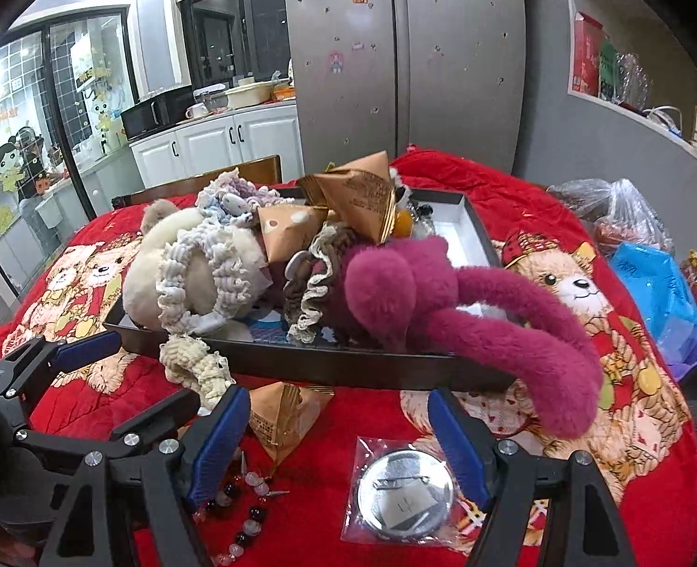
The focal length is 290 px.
<question>please estimate depth for the spot at pixel (544, 235)
Reply in plain English.</question>
<answer>I'd estimate 10.6 inches.</answer>
<question>How far do you reckon the spot at pixel (129, 341) is from the spot at pixel (319, 157)? Reply in plain English.</question>
<answer>Around 43.5 inches.</answer>
<question>How far is the spot at pixel (421, 357) from where the picture was taken? Reply in plain English.</question>
<answer>That's 5.6 inches.</answer>
